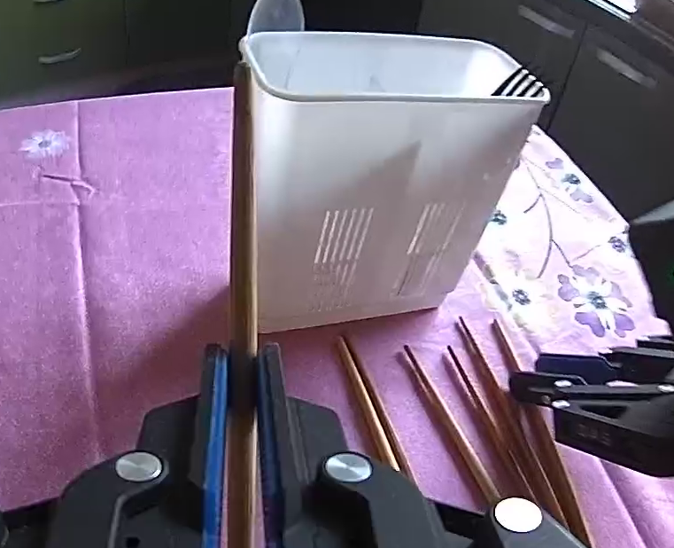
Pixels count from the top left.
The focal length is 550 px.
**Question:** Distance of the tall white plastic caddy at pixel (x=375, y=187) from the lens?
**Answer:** About 0.246 m.

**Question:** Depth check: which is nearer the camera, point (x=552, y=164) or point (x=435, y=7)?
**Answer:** It's point (x=552, y=164).

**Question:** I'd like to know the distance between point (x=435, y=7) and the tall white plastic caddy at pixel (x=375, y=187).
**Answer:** Approximately 1.030 m.

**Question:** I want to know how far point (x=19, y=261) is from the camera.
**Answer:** About 0.310 m.

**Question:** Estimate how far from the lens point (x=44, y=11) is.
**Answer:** Somewhere near 1.381 m.

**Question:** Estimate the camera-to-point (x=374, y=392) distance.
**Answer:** That's 0.300 m.

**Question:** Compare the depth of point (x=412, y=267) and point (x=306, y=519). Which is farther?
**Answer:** Point (x=412, y=267) lies farther out.

